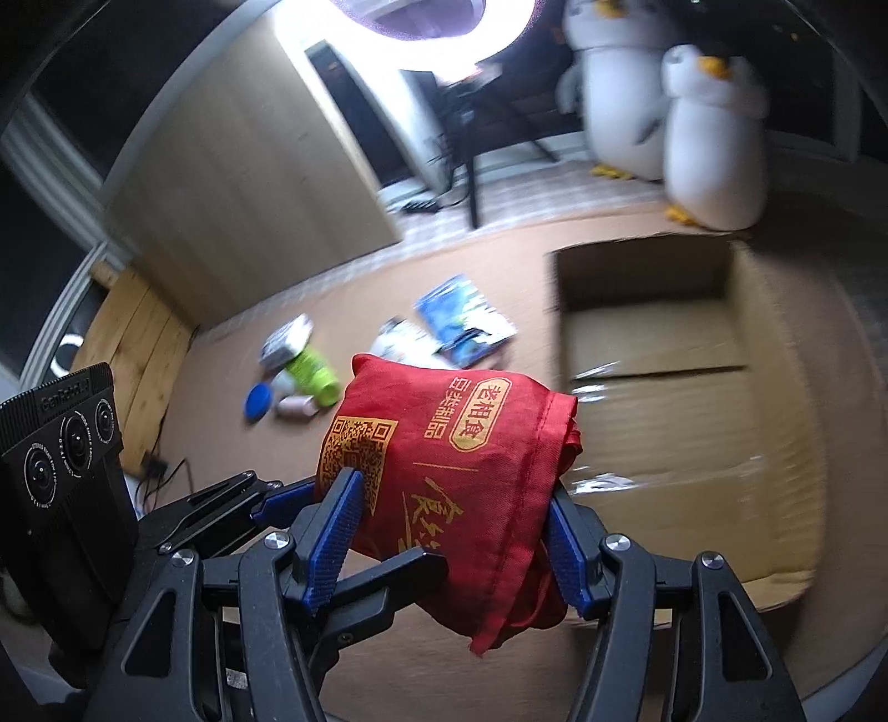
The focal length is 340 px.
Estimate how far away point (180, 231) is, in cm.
45.4
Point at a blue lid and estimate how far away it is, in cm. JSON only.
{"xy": [260, 397], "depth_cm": 41.6}
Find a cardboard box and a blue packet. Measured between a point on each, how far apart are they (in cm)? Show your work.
Cardboard box: at (695, 417), depth: about 20.4 cm
Blue packet: at (470, 329), depth: about 32.1 cm
Gap across the image: about 17.9 cm
Depth gap = 32.1 - 20.4 = 11.7 cm
Total distance = sqrt(gap across the image^2 + depth gap^2) = sqrt(17.9^2 + 11.7^2) = 21.4 cm
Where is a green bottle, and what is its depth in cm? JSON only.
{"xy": [316, 379], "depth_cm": 35.8}
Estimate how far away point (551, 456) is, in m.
0.10
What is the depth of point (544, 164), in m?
0.43
